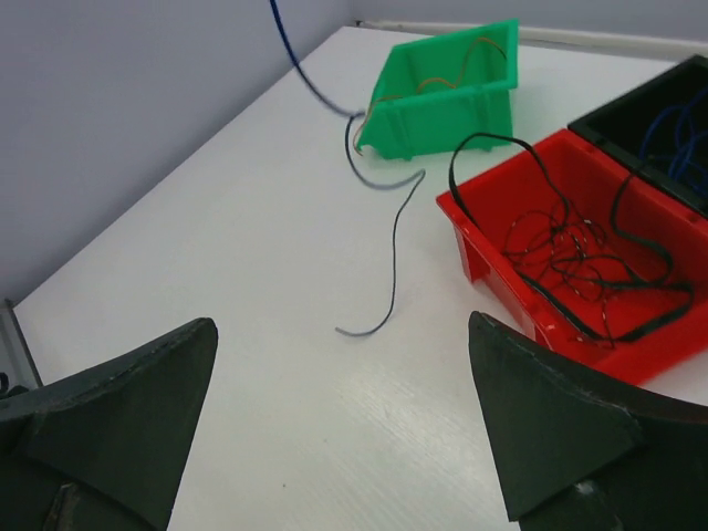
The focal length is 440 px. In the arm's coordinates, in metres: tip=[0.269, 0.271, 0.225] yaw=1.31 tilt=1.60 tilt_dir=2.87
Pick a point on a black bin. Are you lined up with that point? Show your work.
Black bin: at (667, 105)
Where the gripper would land if lowered straight down: (449, 488)
Offset right in the image ≈ 0.223 m
Offset up in the image ≈ 0.234 m
Image right, in the arm's axes = (cos(yaw), sin(yaw)) = (cos(1.31), sin(1.31)) = (0.258, 0.966)
Image up, in the arm's axes = (-sin(yaw), cos(yaw)) = (-0.966, 0.258)
Move = offset right · image right + offset up · image up = 0.223 · (0.258, 0.966) + 0.234 · (-0.966, 0.258) = (-0.169, 0.276) m
New position = tip + move = (0.269, 0.271) + (-0.169, 0.276) = (0.100, 0.547) m
Length of the move = √((-0.169)² + 0.276²) = 0.324 m
Lined up (within 0.02 m)? 0.324 ≥ 0.02, so no
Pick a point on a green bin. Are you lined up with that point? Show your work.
Green bin: at (418, 115)
Where the gripper would land if lowered straight down: (449, 488)
Offset right in the image ≈ 0.033 m (measured parallel to the ground, though from here the point appears left of the landing spot)
Offset up in the image ≈ 0.333 m
Image right, in the arm's axes = (cos(yaw), sin(yaw)) = (cos(1.31), sin(1.31)) = (0.258, 0.966)
Image up, in the arm's axes = (-sin(yaw), cos(yaw)) = (-0.966, 0.258)
Move = offset right · image right + offset up · image up = 0.033 · (0.258, 0.966) + 0.333 · (-0.966, 0.258) = (-0.313, 0.118) m
New position = tip + move = (0.269, 0.271) + (-0.313, 0.118) = (-0.044, 0.389) m
Length of the move = √((-0.313)² + 0.118²) = 0.335 m
Lined up (within 0.02 m)? 0.335 ≥ 0.02, so no
